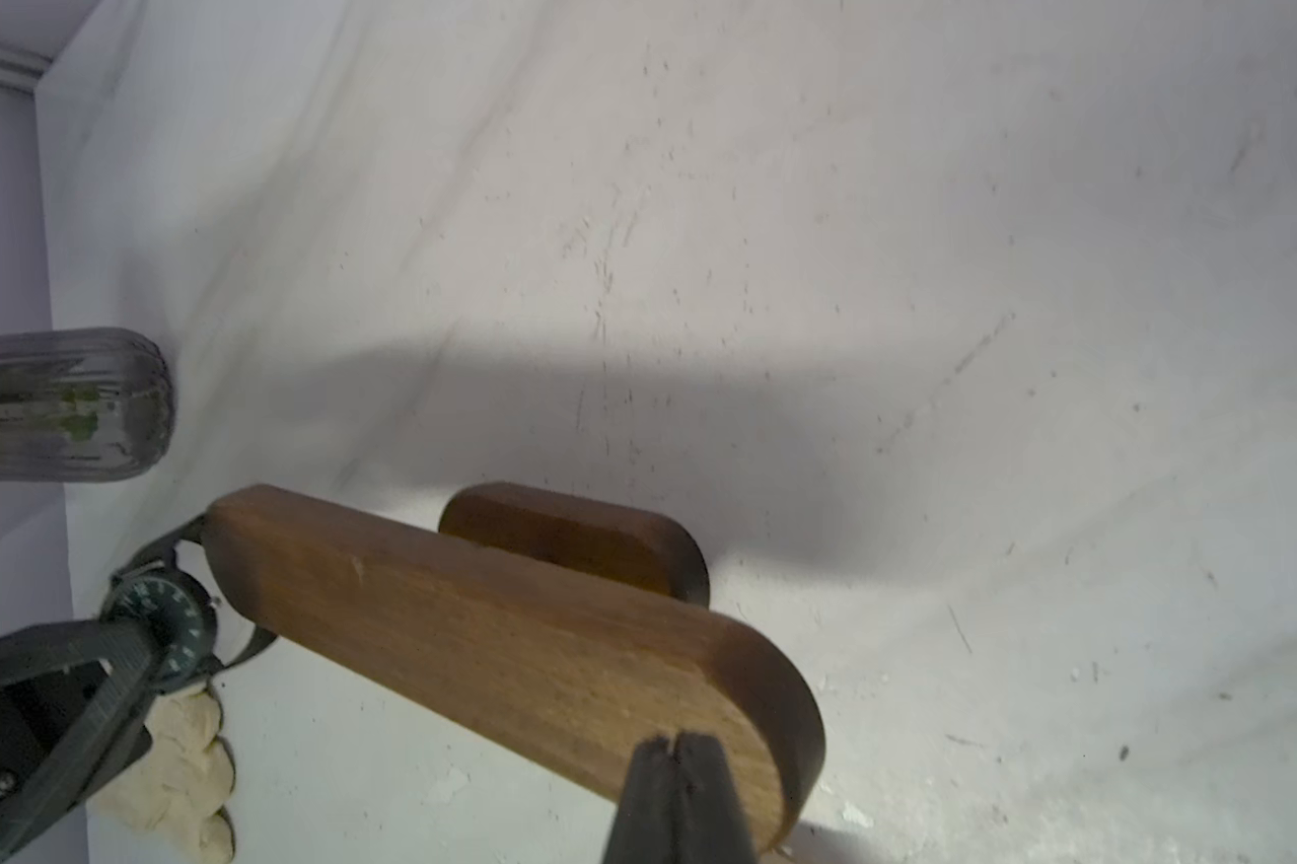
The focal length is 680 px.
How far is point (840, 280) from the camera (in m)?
0.221
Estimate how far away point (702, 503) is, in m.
0.249
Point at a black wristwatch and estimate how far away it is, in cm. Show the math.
Position in the image: (159, 593)
Edge pixels: (141, 549), (217, 673)
Apparent size = sqrt((217 - 141)^2 + (673 - 549)^2) = 145 px
Real size ≈ 5.2 cm
Depth = focal length * real size / apparent size = 680 * 5.2 / 145 = 24.4 cm
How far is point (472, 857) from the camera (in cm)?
31.7
